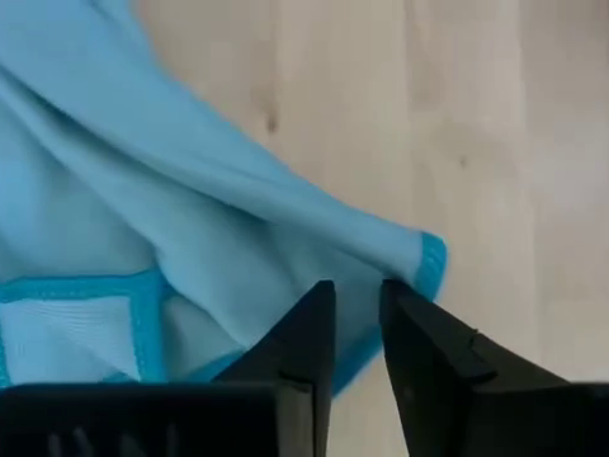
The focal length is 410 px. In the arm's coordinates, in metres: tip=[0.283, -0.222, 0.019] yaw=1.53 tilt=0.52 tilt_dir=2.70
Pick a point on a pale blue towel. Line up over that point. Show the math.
Pale blue towel: pixel (142, 240)
Where the gripper would land: (346, 303)
Gap right in the picture ≈ -0.058 m
Gap up in the picture ≈ 0.018 m
Picture right, in the arm's axes = (cos(yaw), sin(yaw)) = (cos(1.53), sin(1.53)) = (0.041, 0.999)
Picture up, in the arm's axes = (-sin(yaw), cos(yaw)) = (-0.999, 0.041)
Move = gap right * picture right + gap up * picture up = -0.058 * (0.041, 0.999) + 0.018 * (-0.999, 0.041) = (-0.020, -0.057) m
New position = tip + move = (0.283, -0.222) + (-0.020, -0.057) = (0.263, -0.279) m
Length of the move = sqrt((-0.020)^2 + (-0.057)^2) = 0.060 m
Lined up to begin with (within 0.02 m)? 0.060 >= 0.02, so no
